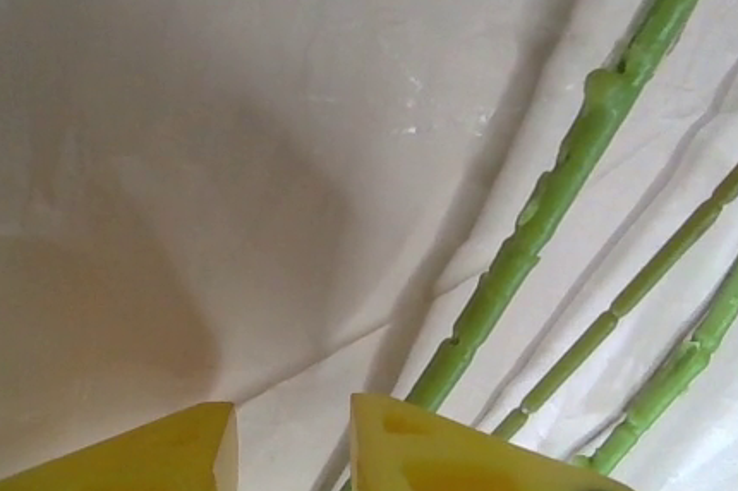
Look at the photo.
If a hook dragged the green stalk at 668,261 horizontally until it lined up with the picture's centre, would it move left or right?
left

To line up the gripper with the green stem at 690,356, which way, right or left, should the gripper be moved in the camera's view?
right

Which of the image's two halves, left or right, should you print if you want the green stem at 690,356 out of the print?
left

